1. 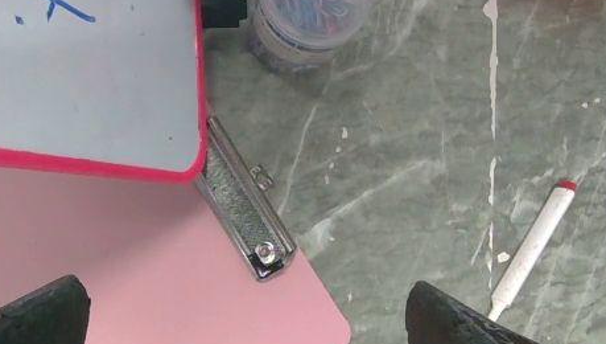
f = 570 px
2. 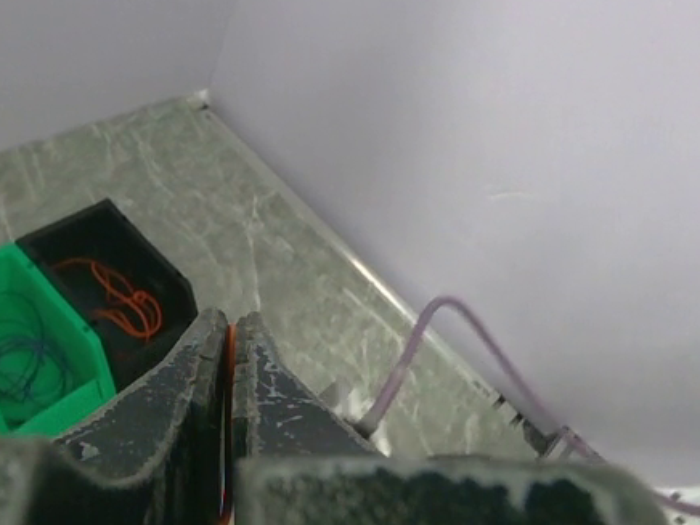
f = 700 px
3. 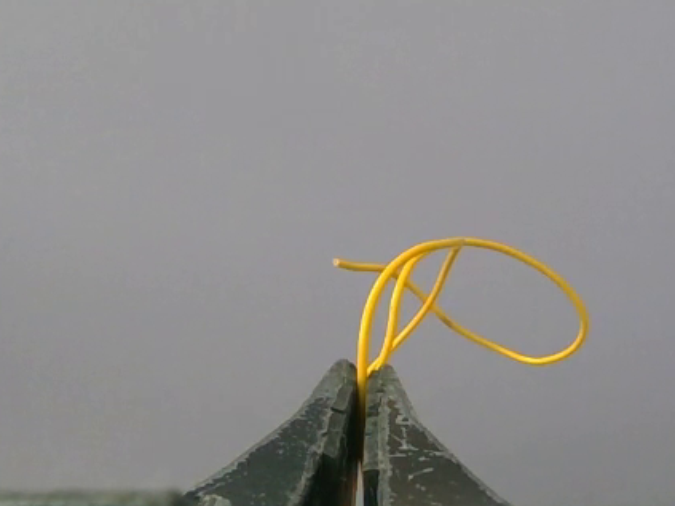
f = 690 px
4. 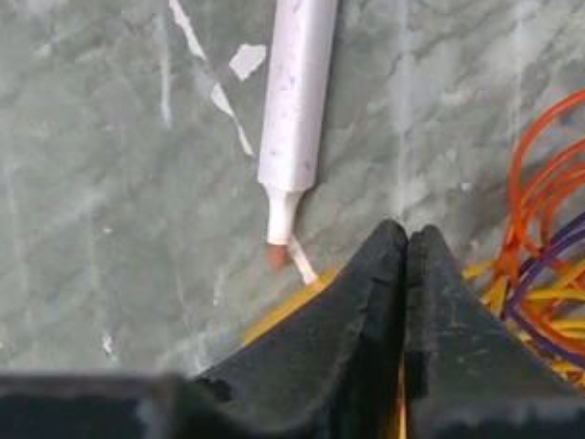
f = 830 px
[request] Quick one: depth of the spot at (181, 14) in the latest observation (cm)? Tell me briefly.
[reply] Its depth is about 18.7 cm.
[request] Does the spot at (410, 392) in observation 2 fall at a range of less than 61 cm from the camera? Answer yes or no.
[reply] no
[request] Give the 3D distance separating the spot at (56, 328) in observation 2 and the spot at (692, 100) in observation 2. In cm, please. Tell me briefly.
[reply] Close to 64.7 cm.
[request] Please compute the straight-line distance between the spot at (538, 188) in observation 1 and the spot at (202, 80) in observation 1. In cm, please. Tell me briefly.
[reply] roughly 22.8 cm
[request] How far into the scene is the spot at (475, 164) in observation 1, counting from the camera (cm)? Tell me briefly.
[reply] Roughly 37.2 cm from the viewpoint.
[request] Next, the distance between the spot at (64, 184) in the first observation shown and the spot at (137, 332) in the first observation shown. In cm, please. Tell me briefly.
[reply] It's about 9.0 cm.
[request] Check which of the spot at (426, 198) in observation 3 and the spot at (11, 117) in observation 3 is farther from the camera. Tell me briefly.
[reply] The more distant is the spot at (426, 198) in observation 3.
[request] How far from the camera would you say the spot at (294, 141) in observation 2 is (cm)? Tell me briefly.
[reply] About 101.1 cm.
